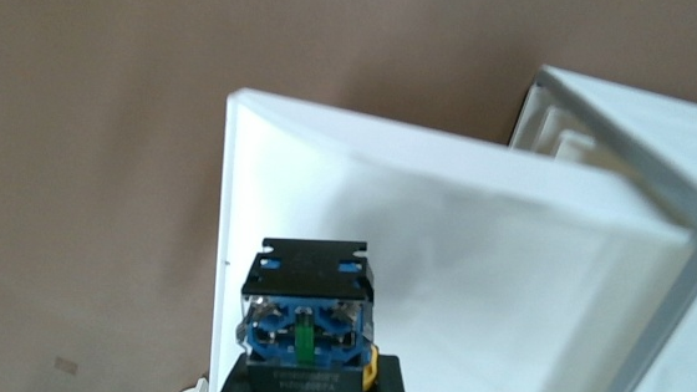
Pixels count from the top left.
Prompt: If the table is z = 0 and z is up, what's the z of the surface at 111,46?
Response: ~0.0 cm

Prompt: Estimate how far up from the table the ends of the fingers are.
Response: ~30.2 cm

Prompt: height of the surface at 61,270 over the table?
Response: ~0.0 cm

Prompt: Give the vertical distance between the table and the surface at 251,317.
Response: ~32.3 cm

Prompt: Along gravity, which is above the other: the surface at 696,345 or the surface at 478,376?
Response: the surface at 696,345

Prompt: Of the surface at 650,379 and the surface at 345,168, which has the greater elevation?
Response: the surface at 650,379

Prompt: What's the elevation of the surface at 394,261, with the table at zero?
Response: ~21.6 cm

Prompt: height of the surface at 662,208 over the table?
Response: ~23.0 cm

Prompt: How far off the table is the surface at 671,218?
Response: ~23.9 cm

